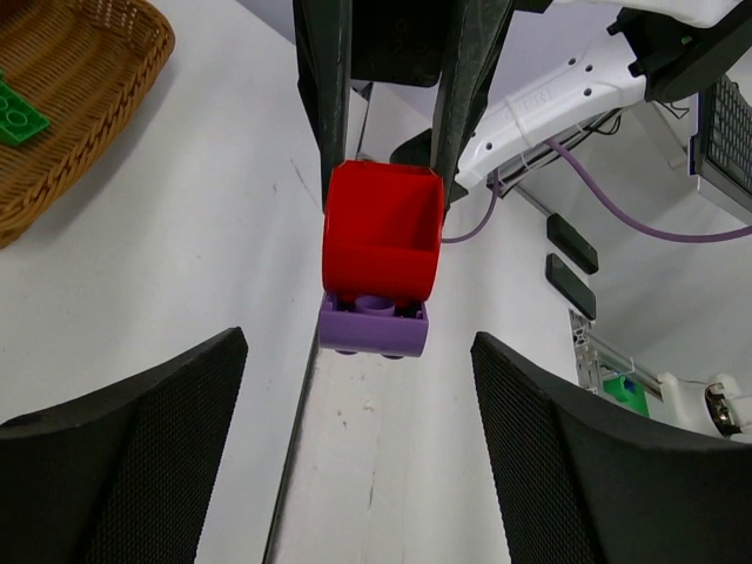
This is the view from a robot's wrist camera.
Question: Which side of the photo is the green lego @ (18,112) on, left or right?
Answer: Left

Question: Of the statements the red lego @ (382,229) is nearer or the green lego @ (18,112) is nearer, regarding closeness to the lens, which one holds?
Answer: The red lego is nearer

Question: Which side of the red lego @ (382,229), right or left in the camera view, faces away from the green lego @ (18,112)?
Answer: Right

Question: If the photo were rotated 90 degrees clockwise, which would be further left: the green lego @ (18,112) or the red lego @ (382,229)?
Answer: The red lego

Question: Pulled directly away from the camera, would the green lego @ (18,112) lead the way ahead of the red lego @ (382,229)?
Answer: Yes

